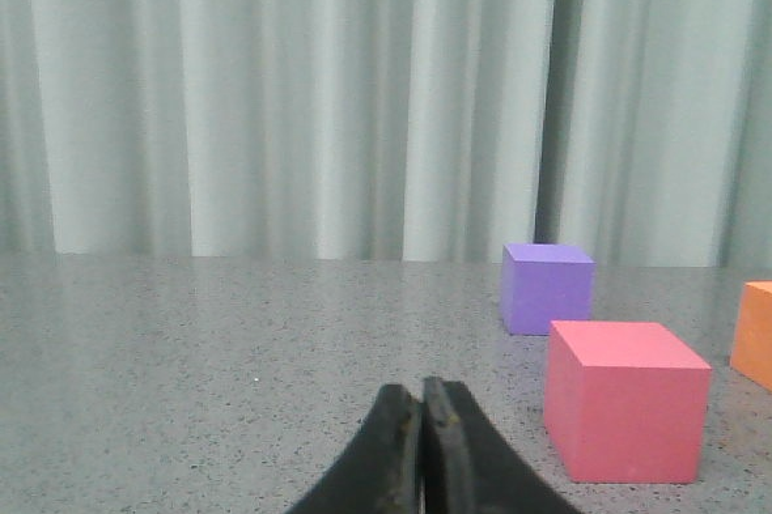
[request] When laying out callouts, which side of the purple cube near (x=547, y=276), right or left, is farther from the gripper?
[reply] Right
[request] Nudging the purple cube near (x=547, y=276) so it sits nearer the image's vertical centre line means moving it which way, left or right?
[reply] Left
